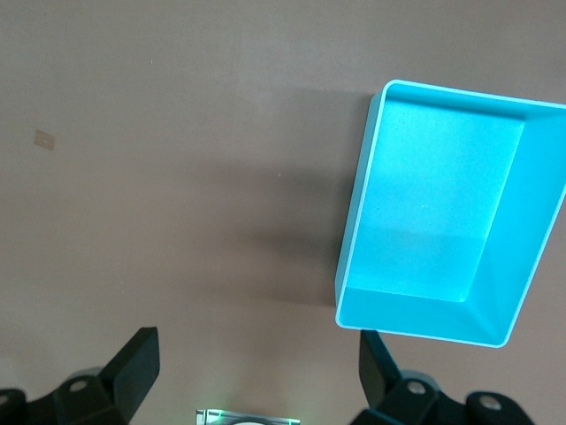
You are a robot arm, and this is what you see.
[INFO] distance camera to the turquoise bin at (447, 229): 0.53 m
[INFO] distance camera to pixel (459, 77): 0.46 m
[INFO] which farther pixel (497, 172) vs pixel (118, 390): pixel (497, 172)
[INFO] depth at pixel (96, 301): 0.58 m
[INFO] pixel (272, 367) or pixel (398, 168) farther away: pixel (272, 367)
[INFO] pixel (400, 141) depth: 0.49 m
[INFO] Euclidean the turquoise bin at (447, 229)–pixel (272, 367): 0.38 m
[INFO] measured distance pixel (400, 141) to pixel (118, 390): 0.46 m
